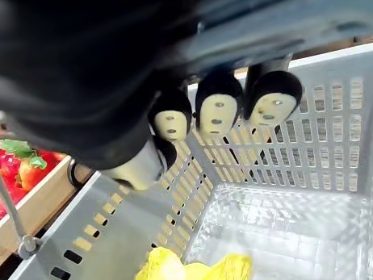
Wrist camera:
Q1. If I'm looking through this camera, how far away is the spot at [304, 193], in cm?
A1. 34.3 centimeters

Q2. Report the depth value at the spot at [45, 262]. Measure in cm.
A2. 20.1 centimeters

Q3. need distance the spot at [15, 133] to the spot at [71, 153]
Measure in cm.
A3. 1.8 centimeters

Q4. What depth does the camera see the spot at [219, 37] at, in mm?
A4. 69 millimeters

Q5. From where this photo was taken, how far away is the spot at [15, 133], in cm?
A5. 7.5 centimeters

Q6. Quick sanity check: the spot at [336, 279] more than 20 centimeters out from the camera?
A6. Yes

